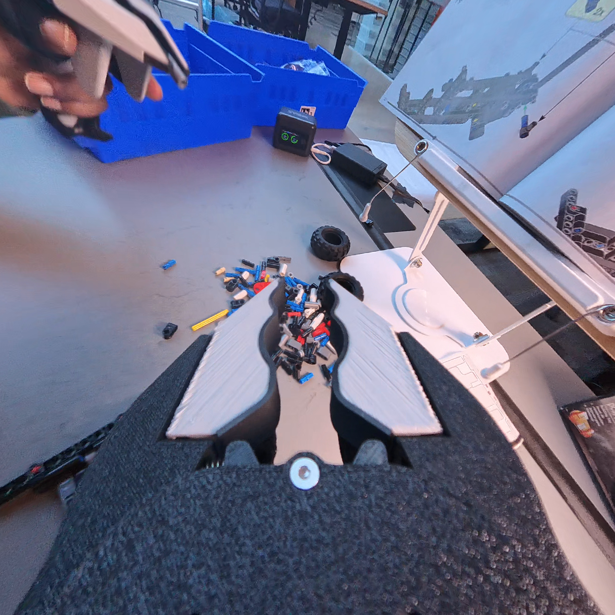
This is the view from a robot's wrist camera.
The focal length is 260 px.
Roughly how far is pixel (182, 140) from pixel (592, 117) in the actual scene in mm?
475 millimeters.
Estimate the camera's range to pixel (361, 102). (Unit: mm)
3169 millimeters.
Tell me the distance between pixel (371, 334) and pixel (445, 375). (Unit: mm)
27 millimeters.
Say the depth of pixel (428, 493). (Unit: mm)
49 millimeters.
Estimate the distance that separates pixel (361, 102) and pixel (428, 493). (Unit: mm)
4082 millimeters.
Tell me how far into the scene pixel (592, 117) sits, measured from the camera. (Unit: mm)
172 millimeters.
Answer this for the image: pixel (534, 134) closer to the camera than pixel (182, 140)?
Yep.
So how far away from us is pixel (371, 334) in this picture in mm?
95 millimeters.
